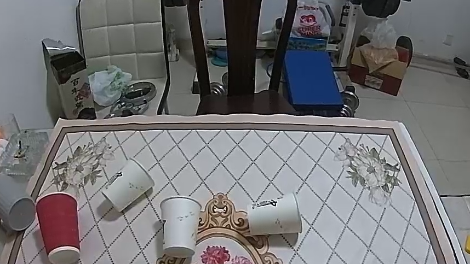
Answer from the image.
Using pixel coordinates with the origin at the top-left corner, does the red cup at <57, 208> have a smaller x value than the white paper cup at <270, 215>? yes
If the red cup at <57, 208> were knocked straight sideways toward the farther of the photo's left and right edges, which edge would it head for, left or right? right
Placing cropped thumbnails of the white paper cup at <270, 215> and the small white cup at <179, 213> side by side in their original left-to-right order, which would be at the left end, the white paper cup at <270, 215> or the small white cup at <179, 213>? the small white cup
